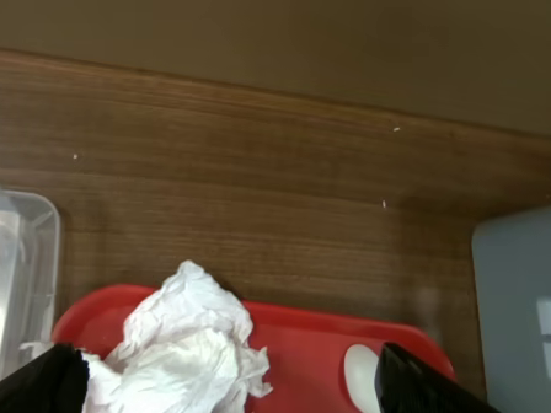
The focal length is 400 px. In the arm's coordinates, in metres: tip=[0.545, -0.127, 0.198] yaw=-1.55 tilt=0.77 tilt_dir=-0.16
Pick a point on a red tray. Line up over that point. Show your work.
Red tray: at (306, 412)
Spot straight below the gripper: (182, 351)
Offset right in the picture ≈ 0.095 m
Offset up in the picture ≈ -0.043 m
Picture right, in the arm's axes = (cos(yaw), sin(yaw)) = (cos(-1.55), sin(-1.55)) = (0.021, -1.000)
Picture up, in the arm's axes = (-sin(yaw), cos(yaw)) = (1.000, 0.021)
Move = offset right × picture right + offset up × picture up = 0.095 × (0.021, -1.000) + (-0.043) × (1.000, 0.021) = (-0.041, -0.096) m
Goal = tip + move = (0.545, -0.127) + (-0.041, -0.096) = (0.504, -0.223) m
Length of the move = √((-0.041)² + (-0.096)²) = 0.104 m
Lined up before the move (within 0.02 m)? 0.104 ≥ 0.02, so no
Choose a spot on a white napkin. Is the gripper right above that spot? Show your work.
White napkin: at (172, 382)
Spot straight below the gripper: (182, 351)
Offset right in the picture ≈ -0.006 m
Offset up in the picture ≈ -0.018 m
Picture right, in the arm's axes = (cos(yaw), sin(yaw)) = (cos(-1.55), sin(-1.55)) = (0.021, -1.000)
Picture up, in the arm's axes = (-sin(yaw), cos(yaw)) = (1.000, 0.021)
Move = offset right × picture right + offset up × picture up = -0.006 × (0.021, -1.000) + (-0.018) × (1.000, 0.021) = (-0.018, 0.006) m
Goal = tip + move = (0.545, -0.127) + (-0.018, 0.006) = (0.527, -0.121) m
Length of the move = √((-0.018)² + 0.006²) = 0.019 m
Lined up (within 0.02 m)? 0.019 < 0.02, so yes
